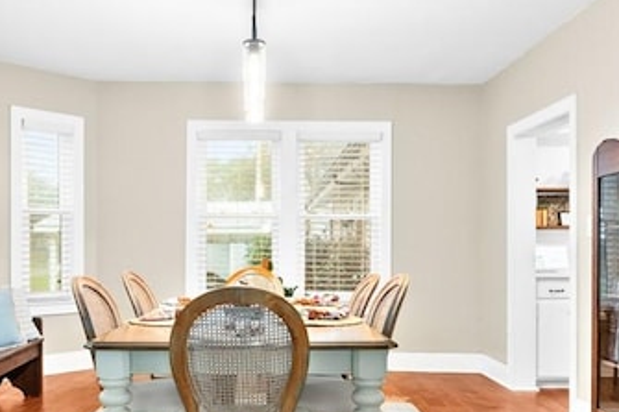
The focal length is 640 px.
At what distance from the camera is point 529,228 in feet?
17.3

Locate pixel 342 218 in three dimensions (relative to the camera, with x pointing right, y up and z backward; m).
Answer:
(0.29, -0.12, -5.89)

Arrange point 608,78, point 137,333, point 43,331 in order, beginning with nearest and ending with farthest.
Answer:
point 137,333, point 608,78, point 43,331

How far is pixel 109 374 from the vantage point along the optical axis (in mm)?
2104

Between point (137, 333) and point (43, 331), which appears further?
point (43, 331)

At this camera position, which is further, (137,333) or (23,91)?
(23,91)

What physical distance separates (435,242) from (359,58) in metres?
1.85

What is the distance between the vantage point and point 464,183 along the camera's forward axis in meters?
5.96

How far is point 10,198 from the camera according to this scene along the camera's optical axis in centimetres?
515

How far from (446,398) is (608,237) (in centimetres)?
203

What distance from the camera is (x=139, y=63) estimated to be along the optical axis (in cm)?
519

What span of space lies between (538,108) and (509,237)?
1045 millimetres

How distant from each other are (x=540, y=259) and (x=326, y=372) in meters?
4.00

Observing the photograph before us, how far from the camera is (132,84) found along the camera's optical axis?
5.73 meters

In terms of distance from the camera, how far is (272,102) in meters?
5.83

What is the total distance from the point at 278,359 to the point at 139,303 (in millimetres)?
1954

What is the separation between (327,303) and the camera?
11.4 feet

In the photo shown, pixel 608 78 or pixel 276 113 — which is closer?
pixel 608 78

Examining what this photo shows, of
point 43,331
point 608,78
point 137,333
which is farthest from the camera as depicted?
point 43,331

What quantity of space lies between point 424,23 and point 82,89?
9.97 ft

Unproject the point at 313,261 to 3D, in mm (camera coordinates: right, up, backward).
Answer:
(23, -514, -5864)

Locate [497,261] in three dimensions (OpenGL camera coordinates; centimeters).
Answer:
(155, -47, -544)

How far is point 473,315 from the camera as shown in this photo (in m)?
5.92
